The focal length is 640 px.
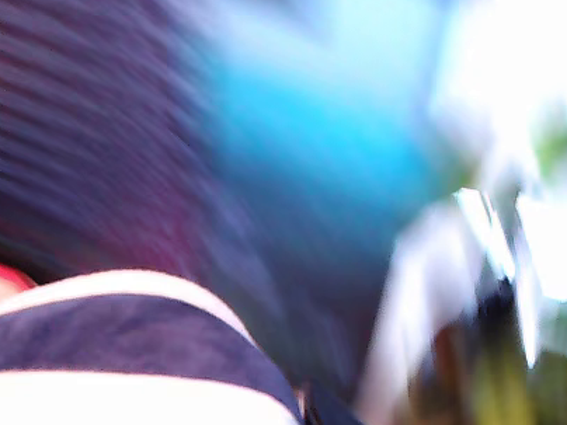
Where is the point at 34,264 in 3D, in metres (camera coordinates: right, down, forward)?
(-0.152, 0.032, 0.384)

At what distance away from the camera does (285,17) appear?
1.256 feet

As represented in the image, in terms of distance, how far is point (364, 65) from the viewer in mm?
376

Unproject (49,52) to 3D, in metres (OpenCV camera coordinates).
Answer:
(-0.132, -0.090, 0.366)

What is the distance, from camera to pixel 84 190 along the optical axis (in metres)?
0.35

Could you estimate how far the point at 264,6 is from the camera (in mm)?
384

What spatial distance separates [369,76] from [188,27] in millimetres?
108

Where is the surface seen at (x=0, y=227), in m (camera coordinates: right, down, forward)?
(-0.170, 0.009, 0.382)

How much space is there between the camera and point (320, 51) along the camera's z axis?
14.87 inches

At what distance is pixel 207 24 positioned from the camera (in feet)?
1.25

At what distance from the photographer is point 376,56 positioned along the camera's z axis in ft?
1.24

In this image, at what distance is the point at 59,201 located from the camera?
0.36 meters

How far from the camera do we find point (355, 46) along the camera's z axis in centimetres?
37.8
